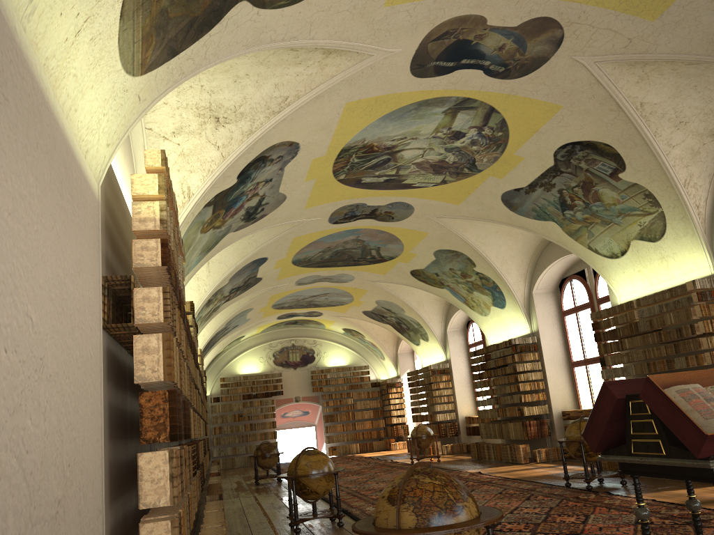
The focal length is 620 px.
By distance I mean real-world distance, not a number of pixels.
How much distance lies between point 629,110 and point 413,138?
4188 mm

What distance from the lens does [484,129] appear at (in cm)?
1279

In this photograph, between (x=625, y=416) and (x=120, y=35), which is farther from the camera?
(x=625, y=416)

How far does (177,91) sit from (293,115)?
203 cm

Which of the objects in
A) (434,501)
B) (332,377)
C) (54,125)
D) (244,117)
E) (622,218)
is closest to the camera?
(54,125)

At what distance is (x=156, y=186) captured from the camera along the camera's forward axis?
630cm

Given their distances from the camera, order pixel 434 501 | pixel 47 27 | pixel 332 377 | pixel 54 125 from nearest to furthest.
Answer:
pixel 47 27 → pixel 54 125 → pixel 434 501 → pixel 332 377

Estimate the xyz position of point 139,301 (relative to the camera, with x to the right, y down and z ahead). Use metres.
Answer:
(-2.11, 0.21, 5.99)

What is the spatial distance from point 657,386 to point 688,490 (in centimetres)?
177

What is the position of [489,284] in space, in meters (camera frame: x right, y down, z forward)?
(4.45, 0.16, 20.73)

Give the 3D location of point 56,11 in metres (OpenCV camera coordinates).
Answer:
(-1.86, -1.67, 3.84)

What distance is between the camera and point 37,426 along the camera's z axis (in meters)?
3.33

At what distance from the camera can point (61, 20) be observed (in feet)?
12.9

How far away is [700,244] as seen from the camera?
12803 mm

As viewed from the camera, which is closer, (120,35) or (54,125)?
(54,125)

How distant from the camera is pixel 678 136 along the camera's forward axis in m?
11.8

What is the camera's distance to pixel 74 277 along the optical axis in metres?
4.45

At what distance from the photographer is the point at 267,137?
10.4 metres

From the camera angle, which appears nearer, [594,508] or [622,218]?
[594,508]

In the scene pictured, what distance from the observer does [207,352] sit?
28157 mm

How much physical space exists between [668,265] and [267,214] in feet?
30.2

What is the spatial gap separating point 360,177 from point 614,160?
5593 millimetres

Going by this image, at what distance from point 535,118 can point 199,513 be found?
1200 centimetres
